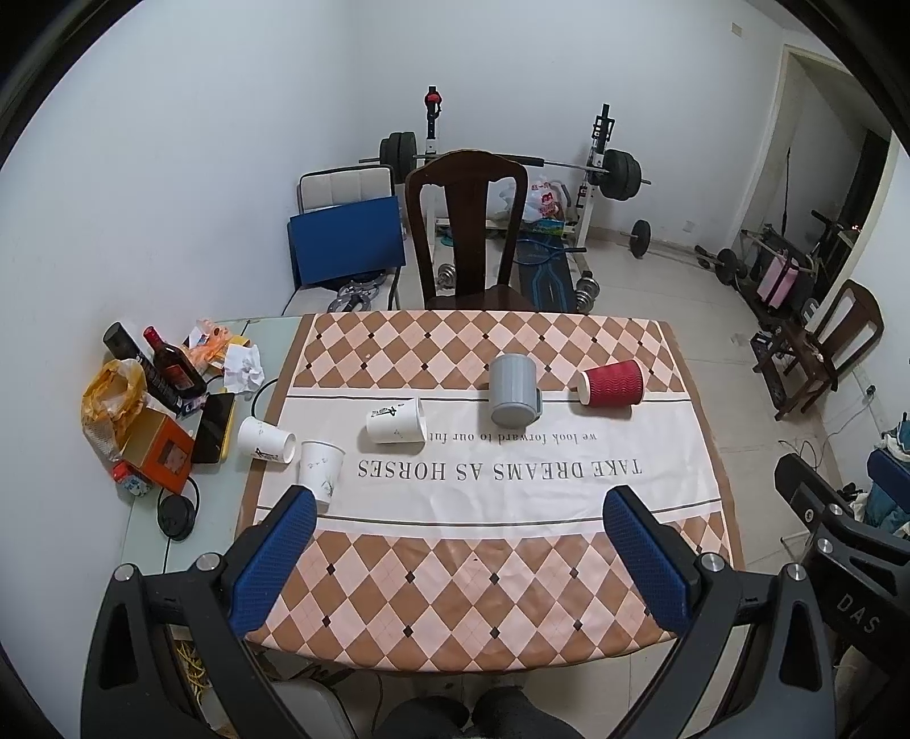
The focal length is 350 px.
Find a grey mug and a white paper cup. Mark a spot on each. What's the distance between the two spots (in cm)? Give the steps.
Grey mug: pixel (516, 403), depth ≈ 51.7 cm
White paper cup: pixel (260, 440), depth ≈ 48.2 cm
Gap in the image plane ≈ 39.9 cm
Depth gap = 51.7 - 48.2 = 3.5 cm
Straight-line distance = sqrt(gap in the image plane^2 + depth gap^2) = sqrt(39.9^2 + 3.5^2) = 40.1 cm
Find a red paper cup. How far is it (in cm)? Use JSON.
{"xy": [614, 386], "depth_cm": 54.7}
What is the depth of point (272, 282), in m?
1.048
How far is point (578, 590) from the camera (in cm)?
40.9
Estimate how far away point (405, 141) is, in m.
1.485
